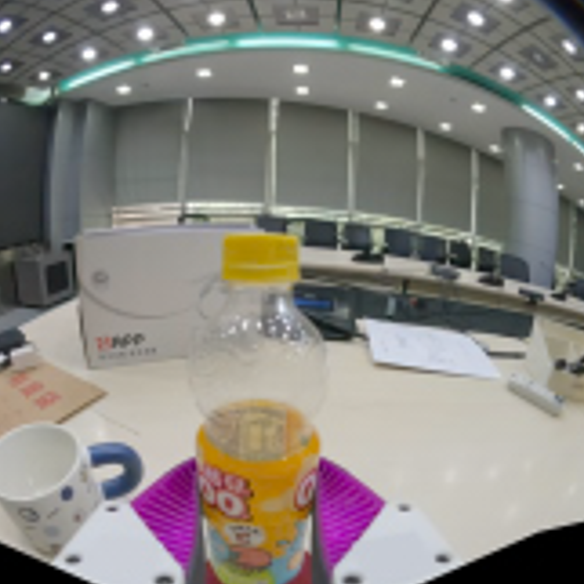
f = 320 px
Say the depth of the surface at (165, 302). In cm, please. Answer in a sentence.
In this image, the depth of the surface at (165, 302) is roughly 48.0 centimeters.
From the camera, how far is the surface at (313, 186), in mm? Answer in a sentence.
In this image, the depth of the surface at (313, 186) is roughly 5070 millimeters.
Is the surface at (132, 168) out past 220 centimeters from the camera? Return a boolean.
True
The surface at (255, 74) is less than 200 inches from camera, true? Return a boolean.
True
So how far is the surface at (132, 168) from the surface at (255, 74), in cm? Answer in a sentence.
From the surface at (132, 168) to the surface at (255, 74) it is 255.6 centimeters.
